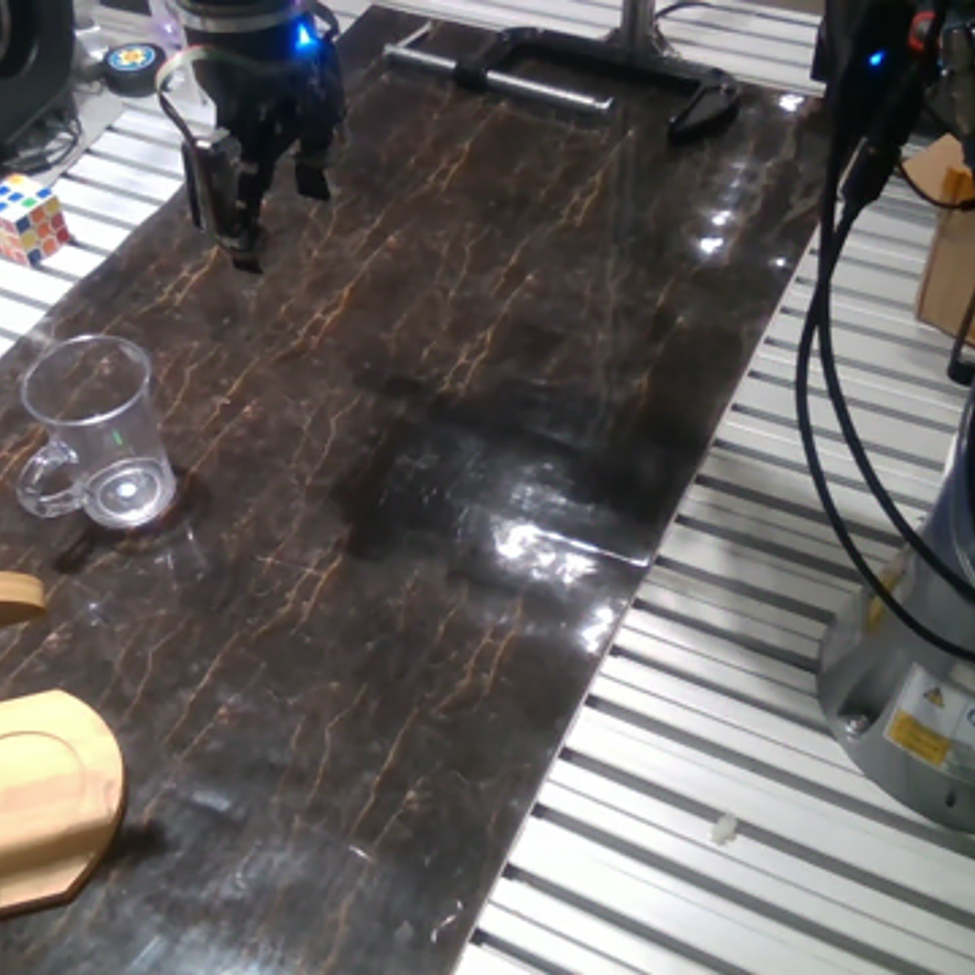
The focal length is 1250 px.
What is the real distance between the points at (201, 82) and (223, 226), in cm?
8.2
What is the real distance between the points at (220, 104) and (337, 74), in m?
0.11
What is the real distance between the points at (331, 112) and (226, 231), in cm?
13.2
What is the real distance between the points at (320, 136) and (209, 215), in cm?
10.7
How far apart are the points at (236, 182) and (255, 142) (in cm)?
2.8
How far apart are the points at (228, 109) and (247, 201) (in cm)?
5.7
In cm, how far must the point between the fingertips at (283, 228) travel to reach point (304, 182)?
4.4
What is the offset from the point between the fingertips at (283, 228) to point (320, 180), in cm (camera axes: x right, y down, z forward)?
2.4, -3.6, 1.3
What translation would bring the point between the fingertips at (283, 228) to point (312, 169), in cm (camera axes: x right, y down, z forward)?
1.9, -4.2, 0.9
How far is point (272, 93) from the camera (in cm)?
71.6
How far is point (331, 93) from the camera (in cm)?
80.7
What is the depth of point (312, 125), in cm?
78.7
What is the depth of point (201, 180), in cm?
73.1
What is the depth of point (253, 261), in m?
0.79
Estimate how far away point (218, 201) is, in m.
0.73
